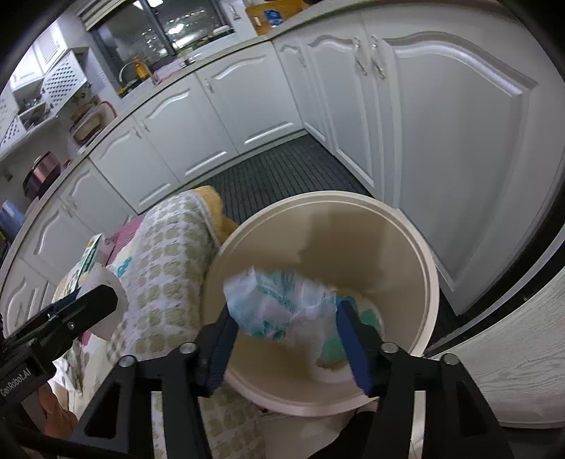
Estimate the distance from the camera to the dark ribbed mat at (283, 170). 45.1 in
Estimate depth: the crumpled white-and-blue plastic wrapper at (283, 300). 4.0 in
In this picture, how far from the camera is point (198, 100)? 38.3 in
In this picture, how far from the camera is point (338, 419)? 17.5 in
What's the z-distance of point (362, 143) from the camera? 25.4 in
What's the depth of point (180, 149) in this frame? 46.1 in
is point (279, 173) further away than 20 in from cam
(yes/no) yes
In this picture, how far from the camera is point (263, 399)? 6.3 in
